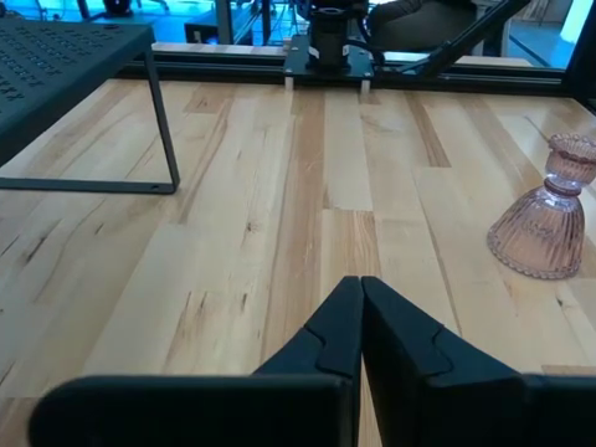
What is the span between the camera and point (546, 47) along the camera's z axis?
3.118 meters

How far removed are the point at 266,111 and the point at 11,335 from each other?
0.379m

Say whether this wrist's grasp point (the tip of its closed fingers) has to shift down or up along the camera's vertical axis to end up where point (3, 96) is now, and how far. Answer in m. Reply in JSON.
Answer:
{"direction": "up", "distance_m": 0.078}

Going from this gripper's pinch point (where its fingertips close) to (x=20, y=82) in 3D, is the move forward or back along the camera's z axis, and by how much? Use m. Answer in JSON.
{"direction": "forward", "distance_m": 0.097}

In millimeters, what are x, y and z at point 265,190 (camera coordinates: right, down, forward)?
(-31, -31, 388)

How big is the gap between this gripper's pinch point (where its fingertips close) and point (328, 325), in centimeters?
3.6

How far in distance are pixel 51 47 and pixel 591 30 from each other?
638mm

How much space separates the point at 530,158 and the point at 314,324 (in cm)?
45.5

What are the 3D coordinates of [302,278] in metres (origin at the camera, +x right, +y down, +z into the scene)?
(0.004, 0.041, 0.296)

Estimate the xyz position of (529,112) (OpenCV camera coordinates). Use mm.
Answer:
(323, -155, 538)

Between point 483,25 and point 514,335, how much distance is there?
45.7cm

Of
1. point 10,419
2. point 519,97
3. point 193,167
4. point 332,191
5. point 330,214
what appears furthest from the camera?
point 519,97

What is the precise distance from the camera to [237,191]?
38.6 centimetres

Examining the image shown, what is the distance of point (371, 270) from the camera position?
0.302 meters

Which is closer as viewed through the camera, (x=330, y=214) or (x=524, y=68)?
(x=330, y=214)

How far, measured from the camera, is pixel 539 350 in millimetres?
243

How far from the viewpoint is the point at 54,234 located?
33.7 centimetres

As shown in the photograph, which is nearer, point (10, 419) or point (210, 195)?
point (10, 419)

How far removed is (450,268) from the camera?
301mm

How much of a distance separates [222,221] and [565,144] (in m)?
0.267

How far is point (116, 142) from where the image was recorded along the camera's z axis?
0.468 m

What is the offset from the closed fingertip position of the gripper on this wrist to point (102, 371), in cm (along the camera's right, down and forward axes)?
(-13.0, 6.6, 13.0)

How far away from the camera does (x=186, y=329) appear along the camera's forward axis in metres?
0.261

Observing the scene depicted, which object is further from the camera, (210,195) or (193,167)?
(193,167)

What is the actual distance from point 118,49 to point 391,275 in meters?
0.235

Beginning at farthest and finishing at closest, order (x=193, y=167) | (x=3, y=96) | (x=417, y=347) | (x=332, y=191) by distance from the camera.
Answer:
(x=193, y=167) → (x=332, y=191) → (x=3, y=96) → (x=417, y=347)

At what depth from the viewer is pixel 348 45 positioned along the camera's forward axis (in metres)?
0.582
